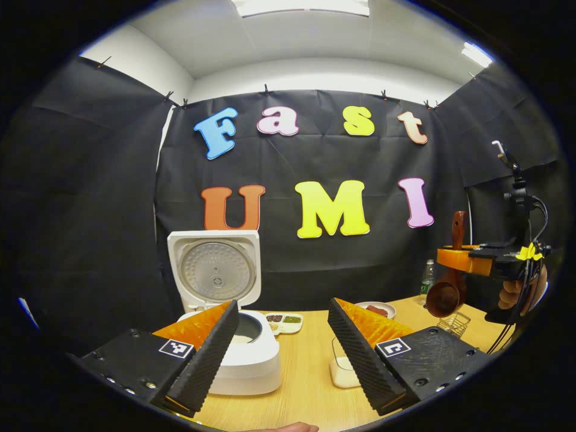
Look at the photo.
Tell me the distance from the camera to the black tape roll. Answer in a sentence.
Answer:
I can't see the black tape roll here.
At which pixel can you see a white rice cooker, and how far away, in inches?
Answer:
(x=241, y=354), 9.0 in
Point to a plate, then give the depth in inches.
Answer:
(x=390, y=308), 24.3 in
